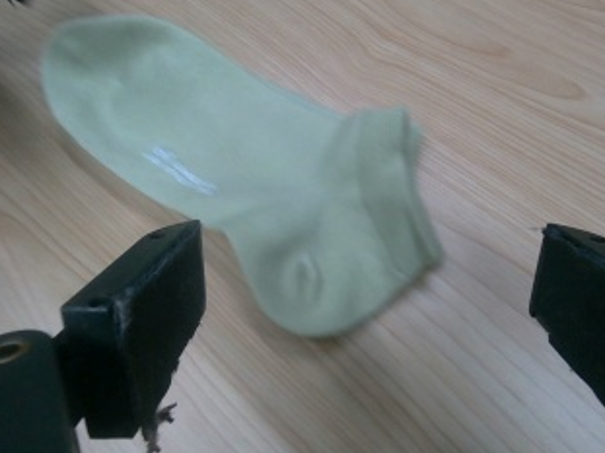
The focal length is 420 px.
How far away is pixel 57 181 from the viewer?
0.20m

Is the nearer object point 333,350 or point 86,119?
point 333,350

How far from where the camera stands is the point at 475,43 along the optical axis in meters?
0.21

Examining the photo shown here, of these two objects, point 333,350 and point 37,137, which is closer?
point 333,350

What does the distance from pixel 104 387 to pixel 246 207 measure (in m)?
0.12

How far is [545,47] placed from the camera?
0.682ft

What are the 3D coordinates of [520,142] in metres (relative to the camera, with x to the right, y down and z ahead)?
(0.098, -0.038, 0.184)

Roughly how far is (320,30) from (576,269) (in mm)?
192

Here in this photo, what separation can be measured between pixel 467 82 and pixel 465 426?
154mm

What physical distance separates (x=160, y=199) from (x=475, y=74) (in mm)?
160

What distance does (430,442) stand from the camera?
0.447 ft

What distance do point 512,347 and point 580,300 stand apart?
77 mm

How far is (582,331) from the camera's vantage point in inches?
3.08

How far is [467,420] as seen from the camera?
0.14 meters

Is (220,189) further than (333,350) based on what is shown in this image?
Yes

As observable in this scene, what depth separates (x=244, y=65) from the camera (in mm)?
221

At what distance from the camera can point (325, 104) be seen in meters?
0.20

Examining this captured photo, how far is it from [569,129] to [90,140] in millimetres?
219

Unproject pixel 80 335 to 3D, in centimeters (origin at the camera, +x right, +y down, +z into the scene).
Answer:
(-3.3, 1.6, 6.5)

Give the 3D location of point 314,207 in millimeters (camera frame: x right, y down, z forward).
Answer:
(5, -8, 179)

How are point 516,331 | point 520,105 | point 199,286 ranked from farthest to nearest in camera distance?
point 520,105
point 516,331
point 199,286

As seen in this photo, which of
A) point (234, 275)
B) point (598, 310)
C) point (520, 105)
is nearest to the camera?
point (598, 310)

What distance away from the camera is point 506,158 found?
18.1 cm
